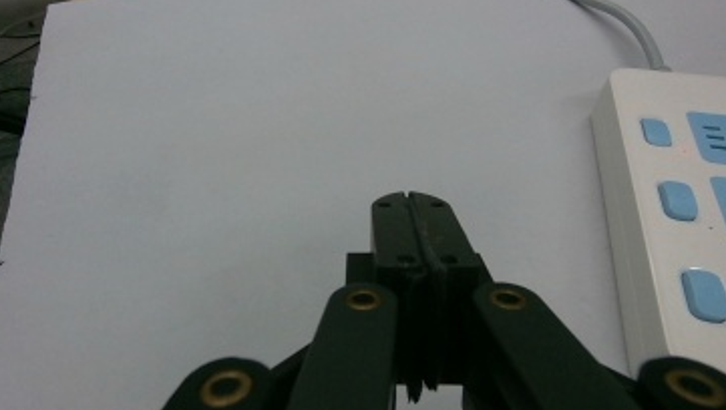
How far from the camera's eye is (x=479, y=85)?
0.269 metres

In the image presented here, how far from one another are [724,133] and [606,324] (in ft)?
0.364

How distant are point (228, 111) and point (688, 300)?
24.0 centimetres

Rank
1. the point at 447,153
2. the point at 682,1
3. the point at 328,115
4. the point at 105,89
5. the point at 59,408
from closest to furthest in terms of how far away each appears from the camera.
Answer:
the point at 59,408 → the point at 447,153 → the point at 328,115 → the point at 105,89 → the point at 682,1

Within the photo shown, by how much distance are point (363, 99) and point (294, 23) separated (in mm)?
102

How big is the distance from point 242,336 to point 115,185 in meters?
0.113

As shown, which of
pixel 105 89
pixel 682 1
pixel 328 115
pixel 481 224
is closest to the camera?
pixel 481 224

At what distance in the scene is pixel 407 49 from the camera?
11.59 inches

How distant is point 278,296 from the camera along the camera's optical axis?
18.6 centimetres

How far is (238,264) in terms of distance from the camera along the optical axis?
196 mm

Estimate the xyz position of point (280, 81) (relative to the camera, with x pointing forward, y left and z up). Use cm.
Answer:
(27.6, 5.2, 7.8)

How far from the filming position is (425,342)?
0.082 m

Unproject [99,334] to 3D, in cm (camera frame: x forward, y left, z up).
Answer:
(17.9, 10.7, -5.3)

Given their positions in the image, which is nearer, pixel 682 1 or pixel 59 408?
pixel 59 408

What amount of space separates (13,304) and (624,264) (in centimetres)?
26.0

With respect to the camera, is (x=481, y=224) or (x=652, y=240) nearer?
(x=652, y=240)

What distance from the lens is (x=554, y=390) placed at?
53mm

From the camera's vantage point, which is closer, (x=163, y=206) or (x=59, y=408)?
(x=59, y=408)

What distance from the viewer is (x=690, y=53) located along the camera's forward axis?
0.287 meters

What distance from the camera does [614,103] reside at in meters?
0.217

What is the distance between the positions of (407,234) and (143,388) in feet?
0.433

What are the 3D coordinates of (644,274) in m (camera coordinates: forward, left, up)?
(0.164, -0.108, -0.027)

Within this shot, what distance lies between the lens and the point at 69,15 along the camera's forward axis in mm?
336
